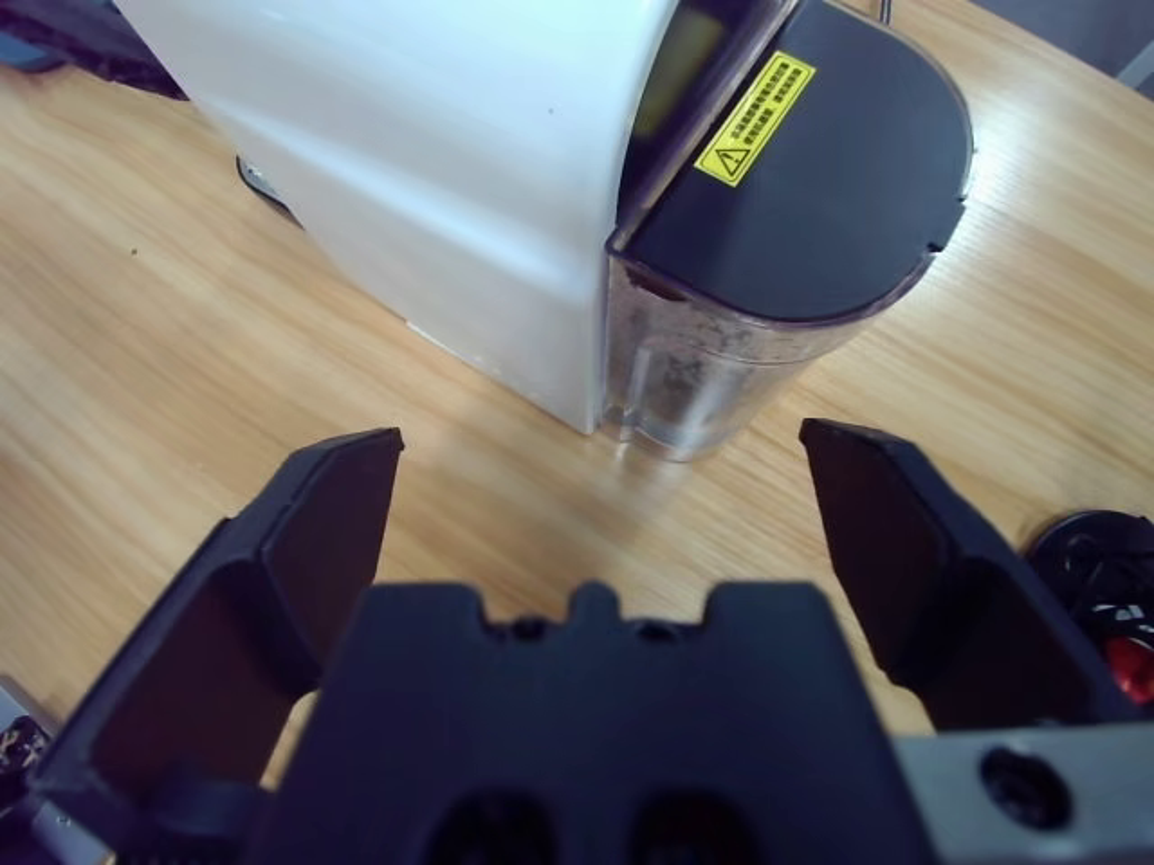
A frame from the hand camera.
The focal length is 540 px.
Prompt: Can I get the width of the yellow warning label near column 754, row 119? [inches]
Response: 0.5 inches

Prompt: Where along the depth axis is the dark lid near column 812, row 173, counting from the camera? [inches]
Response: 5.4 inches

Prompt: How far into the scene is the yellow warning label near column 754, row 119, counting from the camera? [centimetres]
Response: 14.0 centimetres

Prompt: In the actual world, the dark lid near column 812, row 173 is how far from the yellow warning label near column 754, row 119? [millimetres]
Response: 21 millimetres

